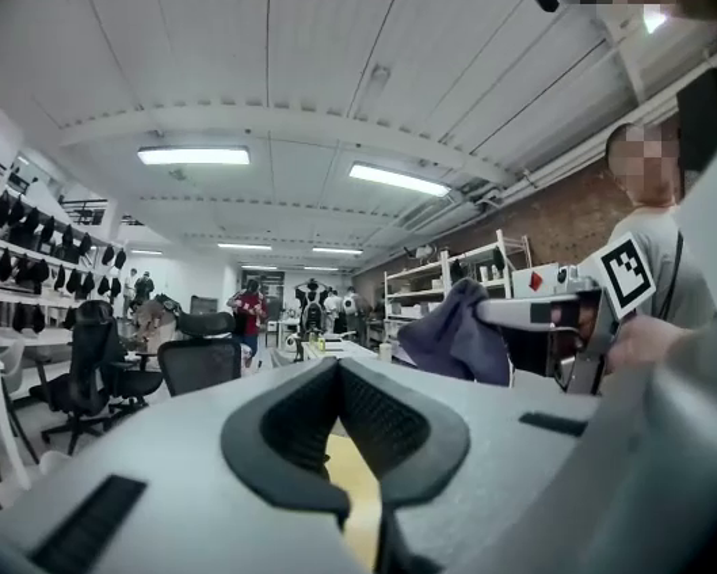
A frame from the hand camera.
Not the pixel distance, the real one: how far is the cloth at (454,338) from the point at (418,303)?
Around 4.43 meters.
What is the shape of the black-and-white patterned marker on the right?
Approximately square
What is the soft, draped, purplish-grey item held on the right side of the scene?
It is a piece of cloth.
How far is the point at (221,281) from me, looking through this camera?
It's about 4.83 meters away.
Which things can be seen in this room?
The view includes office chairs, shelves, ceiling lights, several people, a cloth and black gripper jaws.
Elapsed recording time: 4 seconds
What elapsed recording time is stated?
The stated elapsed recording time is 4 seconds.
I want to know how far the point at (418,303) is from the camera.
The depth is 4.47 meters.
